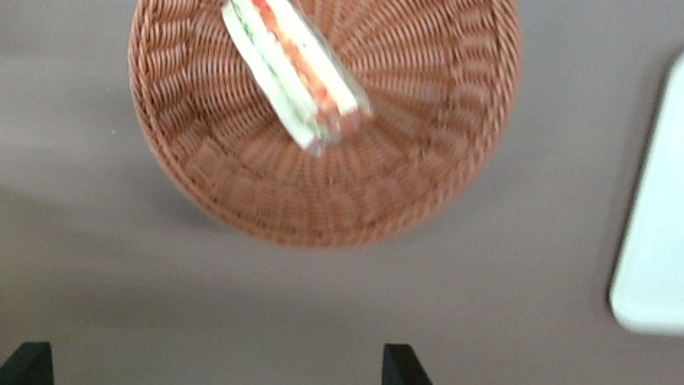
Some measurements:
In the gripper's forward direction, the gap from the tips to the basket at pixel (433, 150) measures 31 cm.
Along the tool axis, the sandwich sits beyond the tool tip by 23 cm.
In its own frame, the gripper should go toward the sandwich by 3 cm to the right and 8 cm up.
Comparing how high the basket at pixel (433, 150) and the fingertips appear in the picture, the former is higher.
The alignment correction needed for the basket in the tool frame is 15 cm to the right and 2 cm up.
